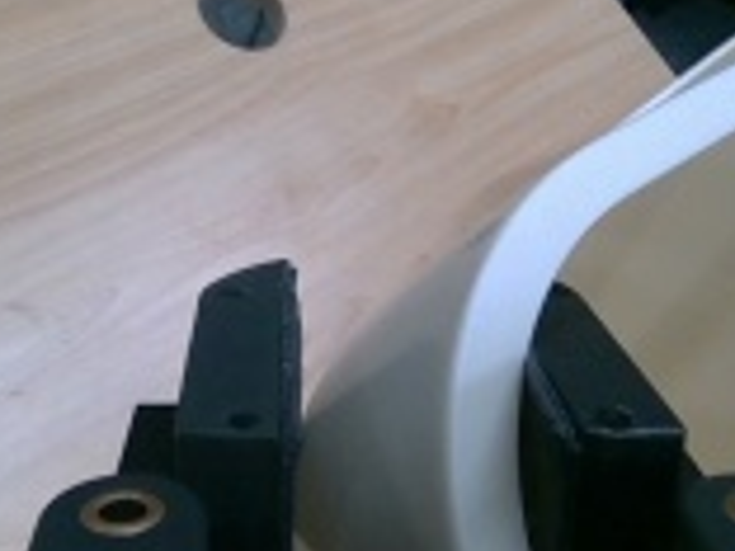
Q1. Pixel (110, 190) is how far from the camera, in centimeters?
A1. From where the picture was taken, pixel (110, 190) is about 46.7 cm away.

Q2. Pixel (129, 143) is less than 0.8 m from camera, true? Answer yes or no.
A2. yes

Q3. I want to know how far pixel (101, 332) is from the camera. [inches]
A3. Looking through the camera, pixel (101, 332) is about 17.2 in away.

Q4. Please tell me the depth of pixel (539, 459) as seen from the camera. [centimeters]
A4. The distance between the lens and pixel (539, 459) is 8.2 cm.

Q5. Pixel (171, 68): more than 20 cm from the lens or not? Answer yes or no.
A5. yes

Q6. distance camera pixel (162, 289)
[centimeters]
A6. Relative to the camera, pixel (162, 289) sits at a depth of 45.8 cm.

